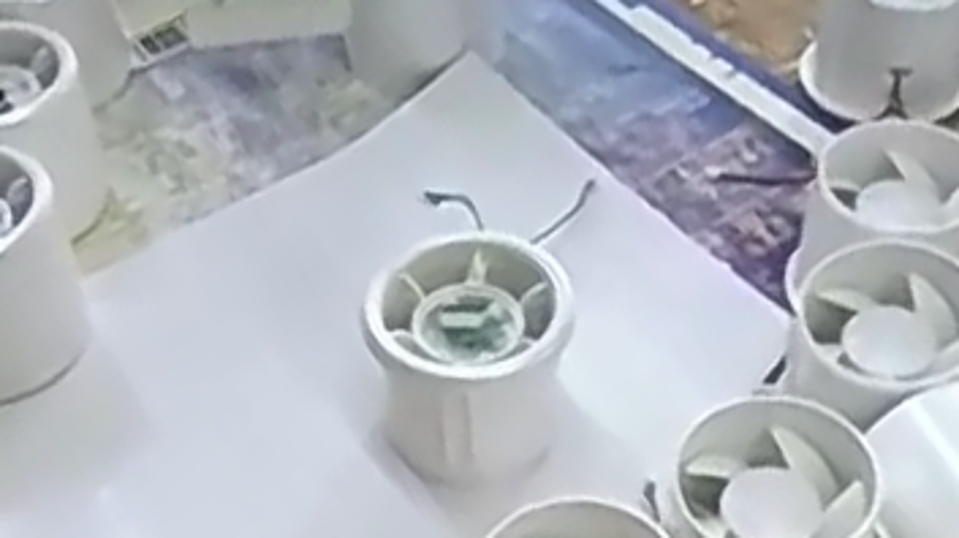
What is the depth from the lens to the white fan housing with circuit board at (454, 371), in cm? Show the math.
Opposite edges: (467, 232), (467, 483)
True size across the view ≈ 7.1 cm
Apparent size = 483 − 232 = 251 px
Focal length ≈ 1540 px
Depth = focal length × true size ÷ apparent size = 1540 × 7.1 ÷ 251 = 43.6 cm
